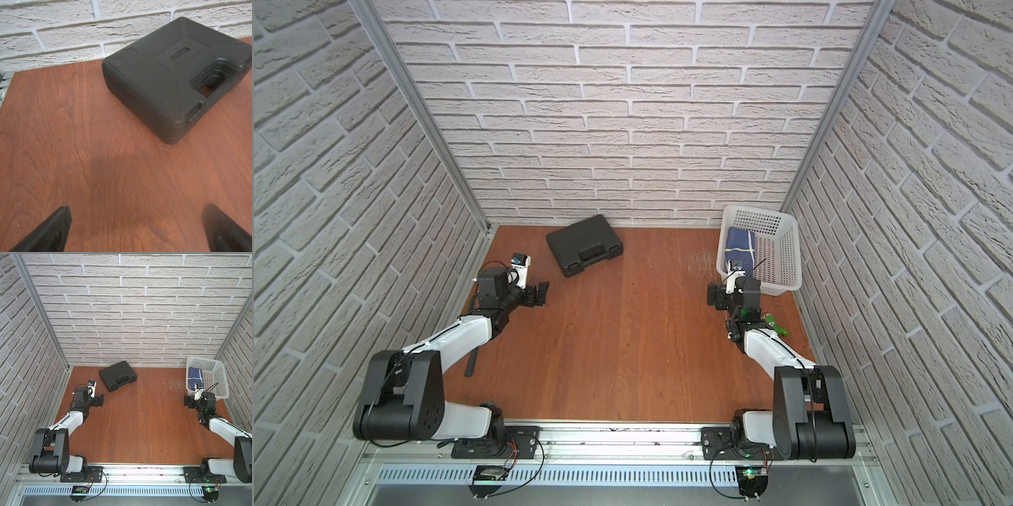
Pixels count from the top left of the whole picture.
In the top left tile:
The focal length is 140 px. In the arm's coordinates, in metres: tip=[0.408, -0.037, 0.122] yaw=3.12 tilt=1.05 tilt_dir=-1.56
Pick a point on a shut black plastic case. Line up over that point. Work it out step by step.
Shut black plastic case: pixel (177, 81)
Where the gripper would land: (143, 216)
Gap right in the image ≈ 0.058 m
Gap up in the image ≈ 0.168 m
Image right, in the arm's axes = (cos(yaw), sin(yaw)) = (cos(3.12), sin(3.12)) = (-1.000, 0.022)
Image up, in the arm's axes = (-sin(yaw), cos(yaw)) = (-0.022, -1.000)
Move = gap right × image right + gap up × image up = 0.058 × (-1.000, 0.022) + 0.168 × (-0.022, -1.000) = (-0.062, -0.167) m
Target = tip + move = (0.408, -0.037) + (-0.062, -0.167) = (0.346, -0.204) m
Length of the move = √((-0.062)² + (-0.167)²) = 0.178 m
Lined up already (within 0.02 m)? 0.178 ≥ 0.02, so no
